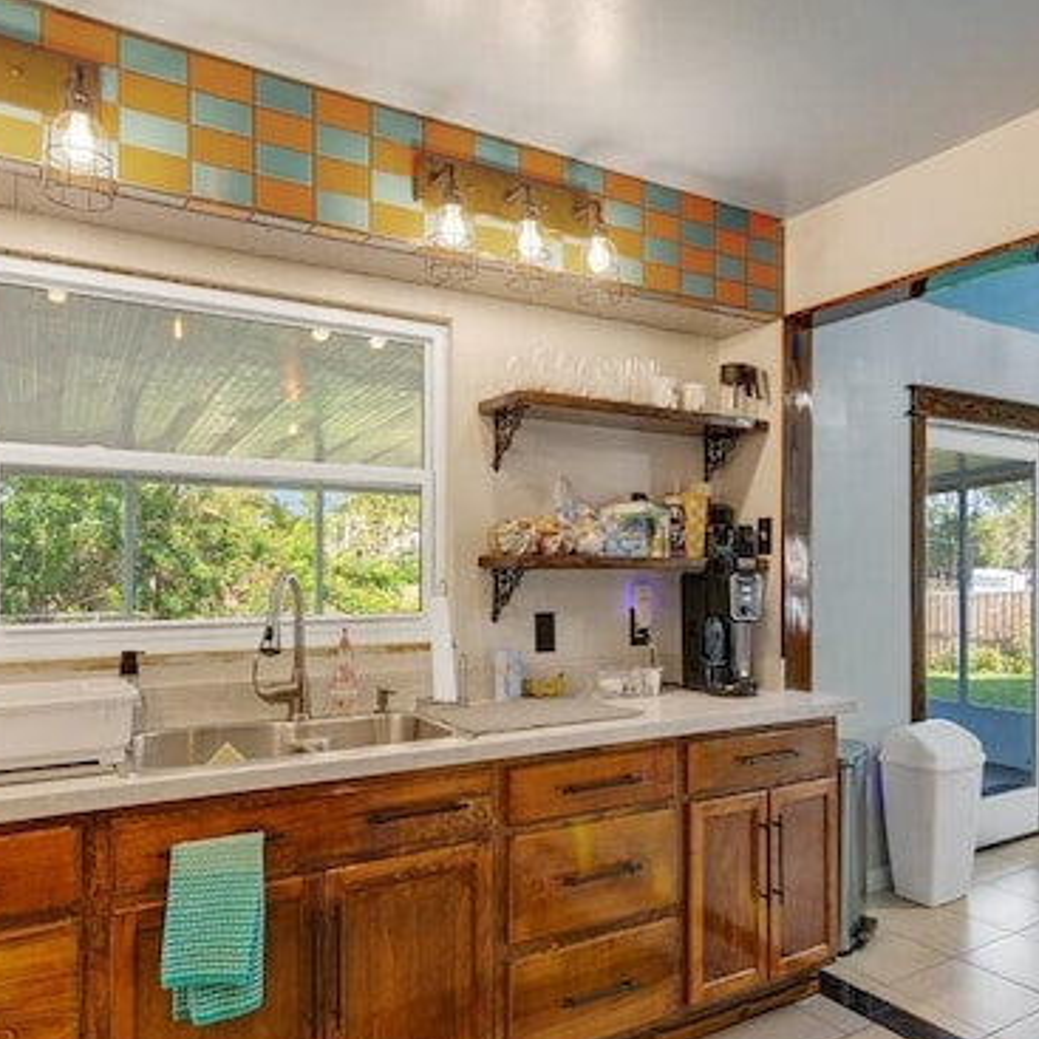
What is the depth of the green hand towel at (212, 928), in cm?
179.5
